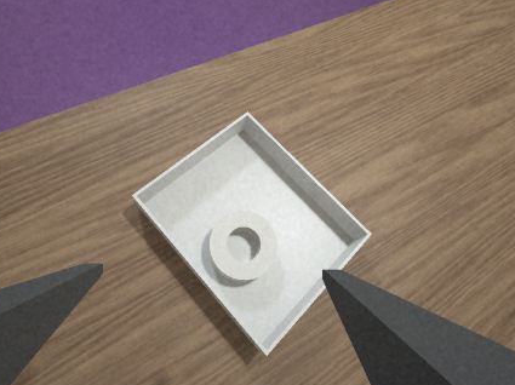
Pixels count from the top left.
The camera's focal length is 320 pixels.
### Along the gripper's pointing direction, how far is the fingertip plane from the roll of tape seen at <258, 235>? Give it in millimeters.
170 mm.

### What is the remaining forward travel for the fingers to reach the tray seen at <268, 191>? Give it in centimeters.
21.2 cm.

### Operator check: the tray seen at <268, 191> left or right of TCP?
Right.

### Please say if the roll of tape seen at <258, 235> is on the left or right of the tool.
Right.

